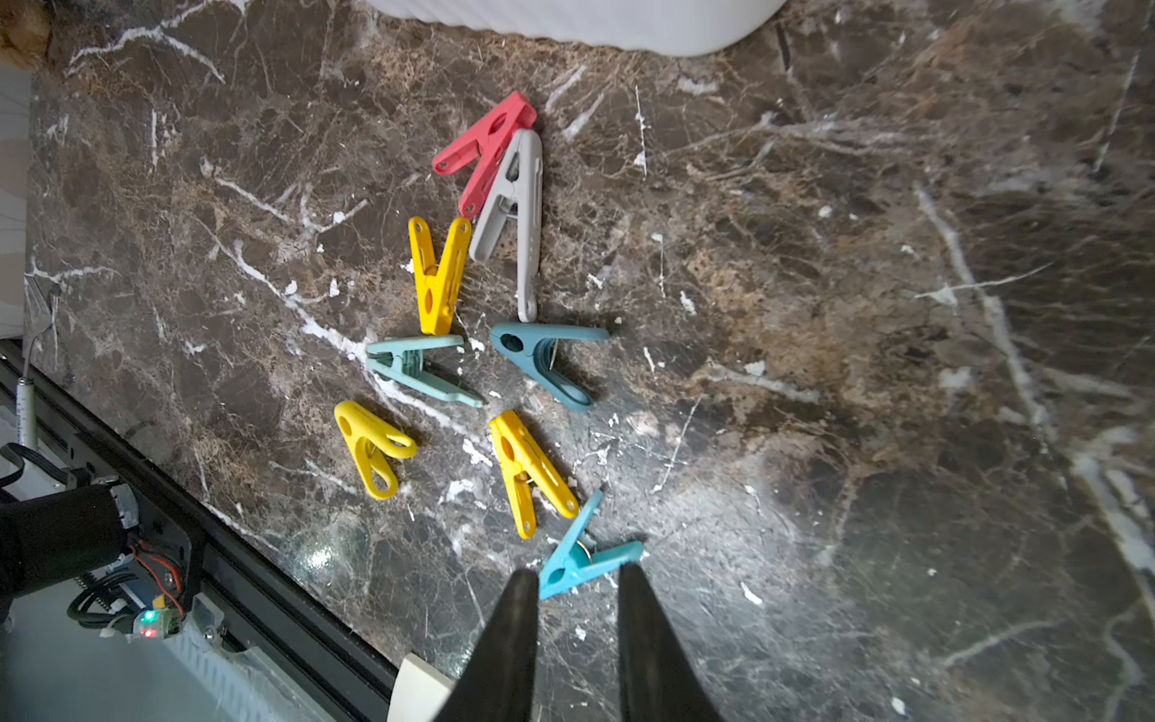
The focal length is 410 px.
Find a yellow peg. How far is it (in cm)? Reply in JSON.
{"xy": [439, 279], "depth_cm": 20.0}
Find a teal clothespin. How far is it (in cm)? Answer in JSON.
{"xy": [399, 354], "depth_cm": 21.0}
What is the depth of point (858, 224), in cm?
14.4
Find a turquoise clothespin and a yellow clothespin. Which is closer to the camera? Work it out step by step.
Turquoise clothespin: at (571, 567), depth ≈ 18.1 cm
Yellow clothespin: at (375, 442), depth ≈ 21.6 cm
Depths: 18.1 < 21.6
Answer: turquoise clothespin
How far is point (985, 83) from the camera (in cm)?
12.9
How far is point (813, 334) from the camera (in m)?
0.15
